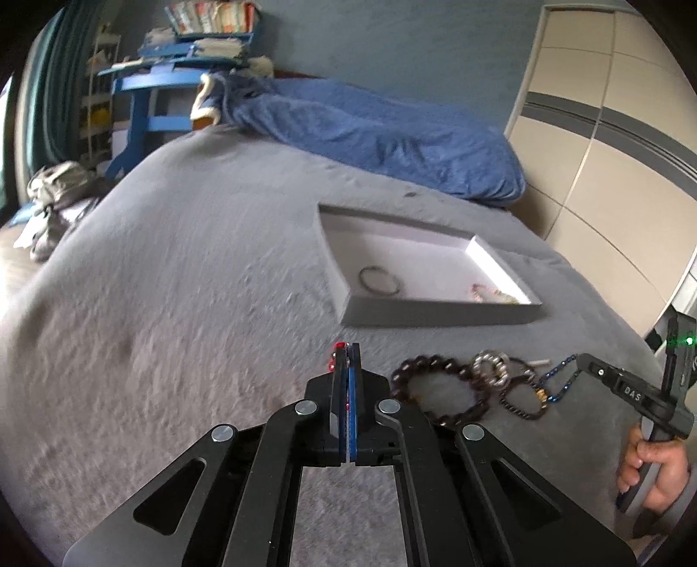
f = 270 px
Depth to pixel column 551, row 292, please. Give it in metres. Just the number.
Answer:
0.453
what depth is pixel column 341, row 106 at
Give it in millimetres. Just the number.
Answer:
949
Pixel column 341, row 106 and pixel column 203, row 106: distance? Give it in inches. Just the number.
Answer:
22.3
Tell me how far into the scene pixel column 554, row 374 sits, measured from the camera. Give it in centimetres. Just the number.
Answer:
24.8
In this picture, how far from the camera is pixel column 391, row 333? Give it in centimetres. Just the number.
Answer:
23.8
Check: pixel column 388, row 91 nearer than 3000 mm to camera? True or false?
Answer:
true
